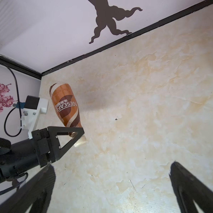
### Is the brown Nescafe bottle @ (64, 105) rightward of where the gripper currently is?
no

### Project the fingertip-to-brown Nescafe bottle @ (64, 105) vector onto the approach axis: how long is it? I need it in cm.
21 centimeters

